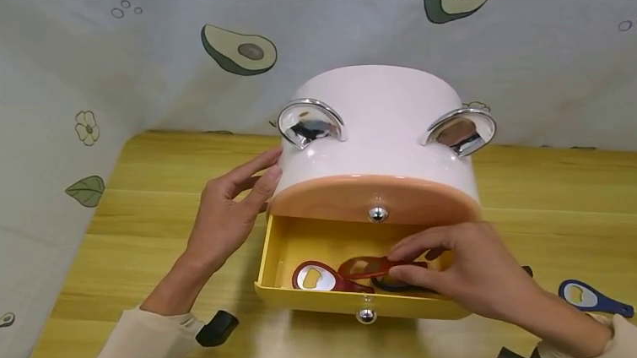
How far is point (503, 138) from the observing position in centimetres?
65.9

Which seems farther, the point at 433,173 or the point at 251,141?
the point at 251,141

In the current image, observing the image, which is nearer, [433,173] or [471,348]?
[433,173]

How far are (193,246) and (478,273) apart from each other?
0.259m

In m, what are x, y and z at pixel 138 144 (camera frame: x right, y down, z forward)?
(-0.310, -0.064, 0.695)

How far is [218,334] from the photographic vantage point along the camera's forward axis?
0.389 metres

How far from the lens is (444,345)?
49.1 cm

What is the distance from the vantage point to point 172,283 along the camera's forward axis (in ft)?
1.174

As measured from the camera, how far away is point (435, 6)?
46.5cm

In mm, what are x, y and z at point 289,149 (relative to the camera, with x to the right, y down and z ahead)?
(-31, -34, 425)

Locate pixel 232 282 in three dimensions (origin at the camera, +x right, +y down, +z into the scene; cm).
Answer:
(-12.1, 16.2, 54.0)

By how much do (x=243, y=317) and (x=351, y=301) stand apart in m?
0.192

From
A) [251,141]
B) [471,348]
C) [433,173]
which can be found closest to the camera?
[433,173]

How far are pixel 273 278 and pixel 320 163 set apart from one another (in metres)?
0.166

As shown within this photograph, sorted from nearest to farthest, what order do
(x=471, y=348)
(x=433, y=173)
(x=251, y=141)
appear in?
(x=433, y=173)
(x=471, y=348)
(x=251, y=141)

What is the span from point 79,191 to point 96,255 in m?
0.109

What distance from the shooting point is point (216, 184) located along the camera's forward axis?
400 mm

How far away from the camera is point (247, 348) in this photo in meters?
0.491

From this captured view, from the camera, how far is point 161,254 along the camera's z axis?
1.819 feet

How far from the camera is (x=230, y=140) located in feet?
2.297

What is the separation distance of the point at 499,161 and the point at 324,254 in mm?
383

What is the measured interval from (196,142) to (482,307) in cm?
55.2
